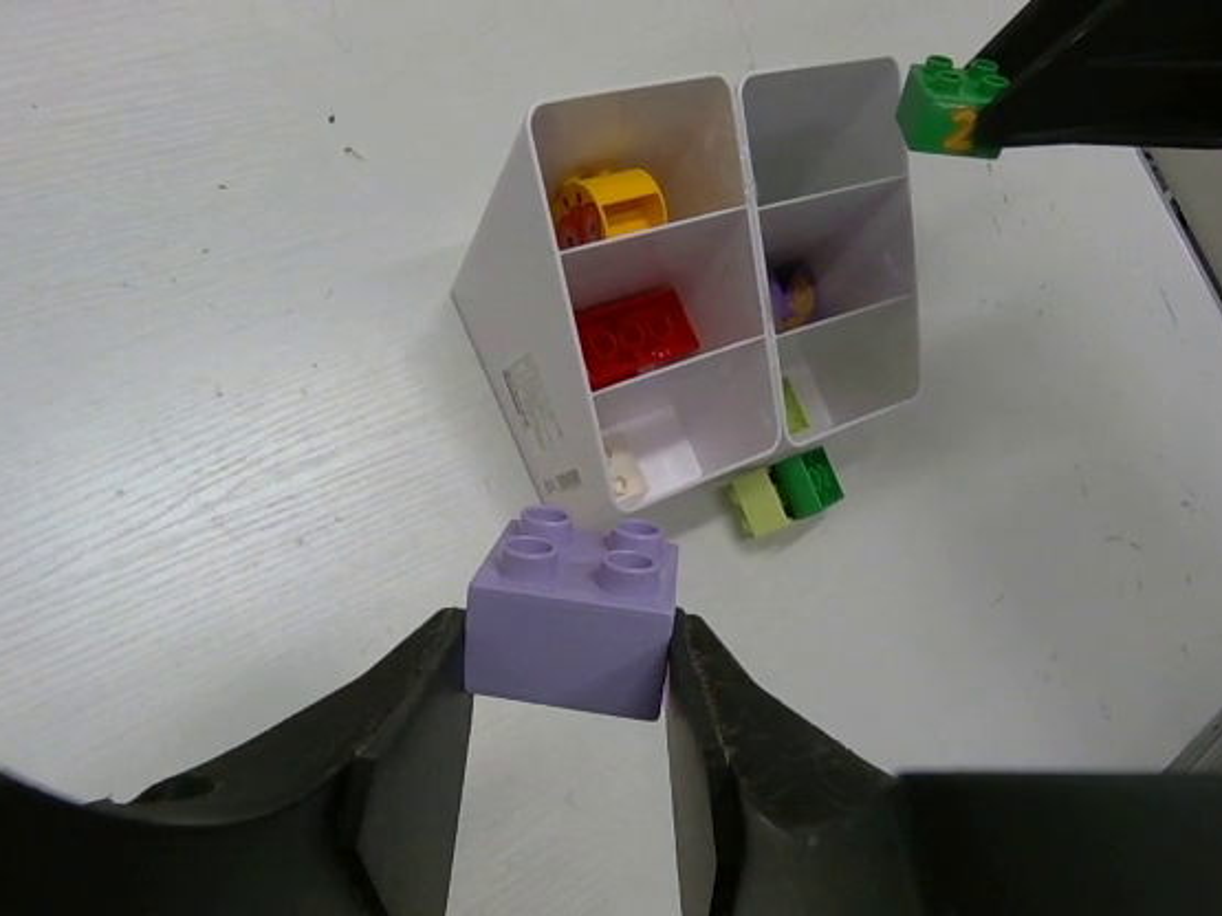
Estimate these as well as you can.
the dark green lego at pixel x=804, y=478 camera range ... 42.8 cm
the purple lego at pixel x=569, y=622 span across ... 3.1 cm
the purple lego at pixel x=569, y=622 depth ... 13.2 cm
